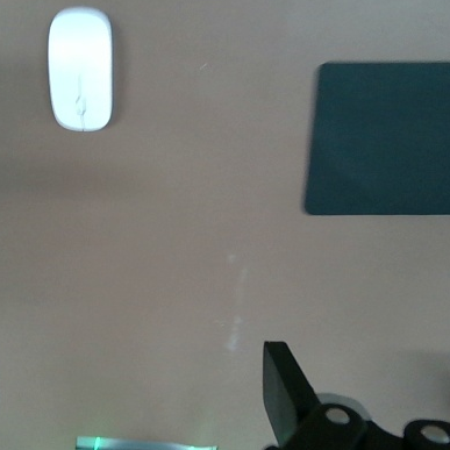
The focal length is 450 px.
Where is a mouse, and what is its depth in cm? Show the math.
Location: (80, 68)
Edges: (80, 7), (80, 130)
Span in the image = 130 - 7 = 123 px
True span ~ 11.6 cm
Depth = focal length * true span / span in the image = 450 * 11.6 / 123 = 42.4 cm
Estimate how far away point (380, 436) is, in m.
0.103
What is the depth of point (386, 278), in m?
0.518
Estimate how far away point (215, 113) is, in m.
0.450
